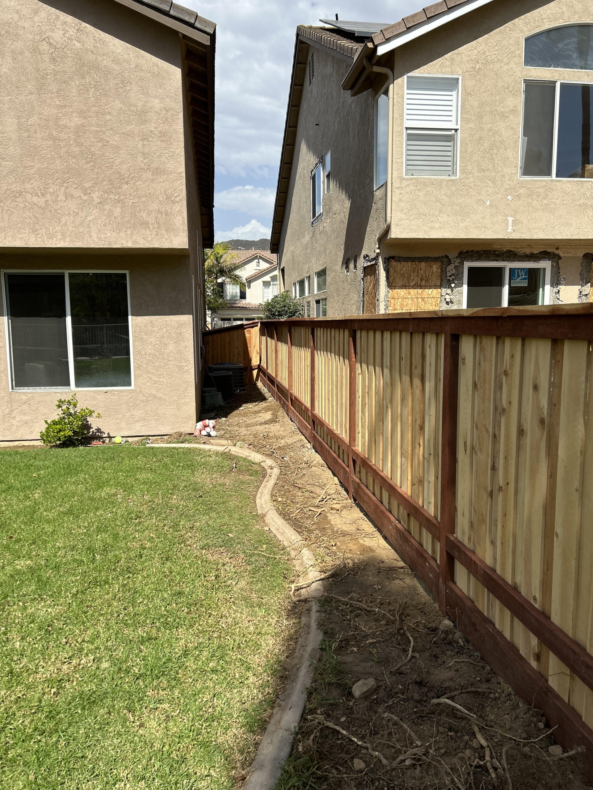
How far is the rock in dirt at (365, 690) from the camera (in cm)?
272.9
